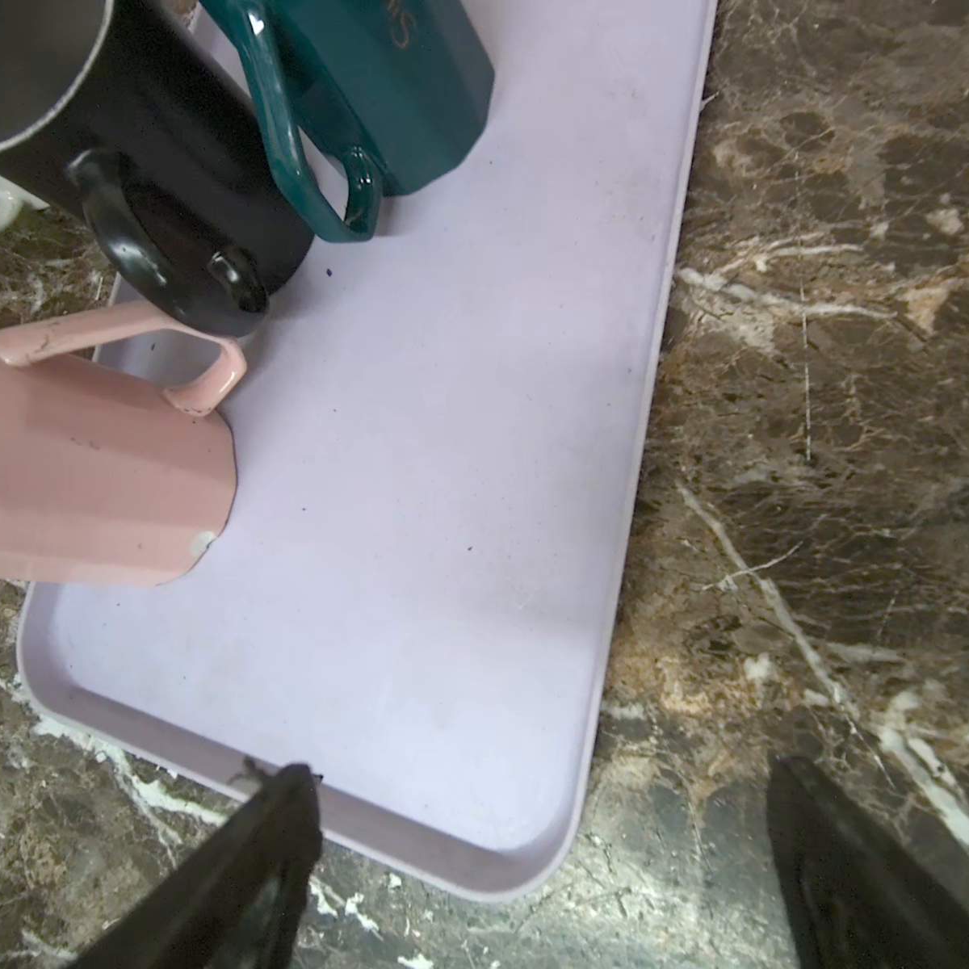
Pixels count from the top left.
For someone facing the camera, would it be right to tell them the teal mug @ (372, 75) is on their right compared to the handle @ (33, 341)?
no

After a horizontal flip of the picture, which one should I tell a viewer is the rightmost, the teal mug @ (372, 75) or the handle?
the handle

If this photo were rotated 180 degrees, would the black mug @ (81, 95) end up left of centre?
no

